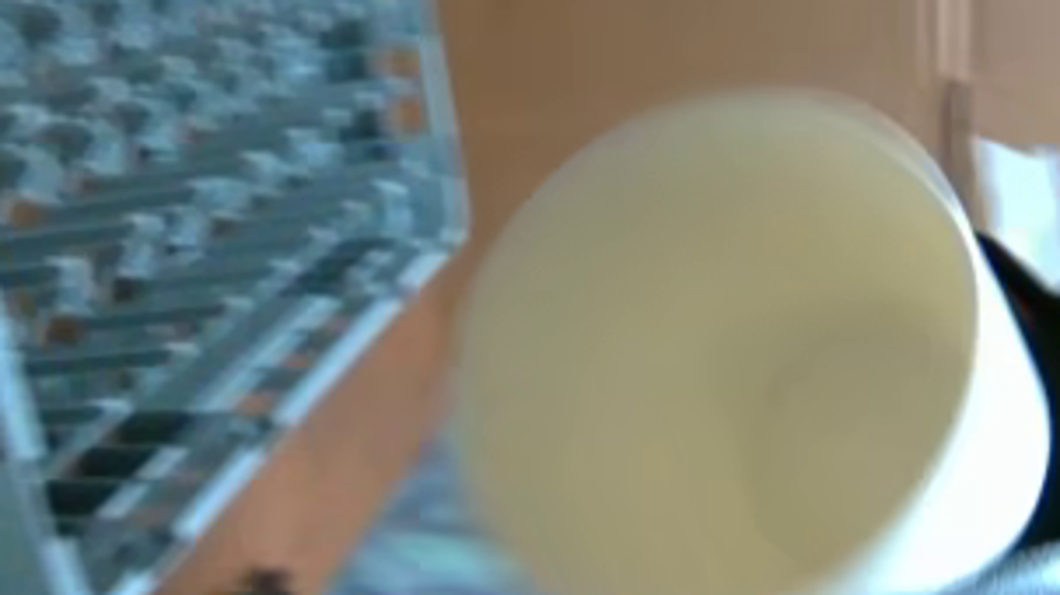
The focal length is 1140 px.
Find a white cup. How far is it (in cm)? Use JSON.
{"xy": [750, 411], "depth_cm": 15.2}
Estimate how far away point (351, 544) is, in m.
0.809
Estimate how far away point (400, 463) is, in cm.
90.5
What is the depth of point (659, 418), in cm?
15.6
